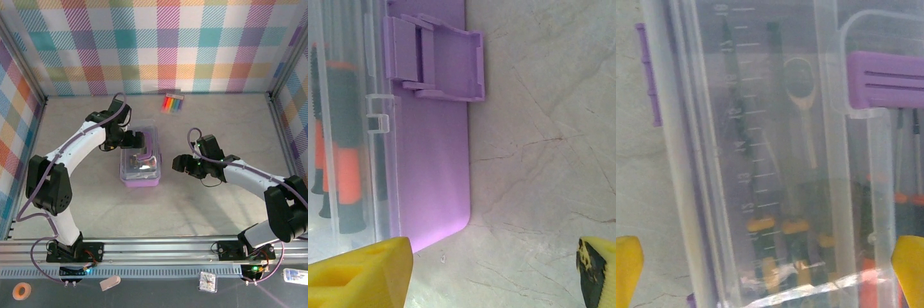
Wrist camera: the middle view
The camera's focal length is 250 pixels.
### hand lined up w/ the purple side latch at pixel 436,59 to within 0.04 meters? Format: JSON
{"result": false}

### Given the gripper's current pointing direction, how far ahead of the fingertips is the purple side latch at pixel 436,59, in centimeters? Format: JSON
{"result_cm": 10.2}

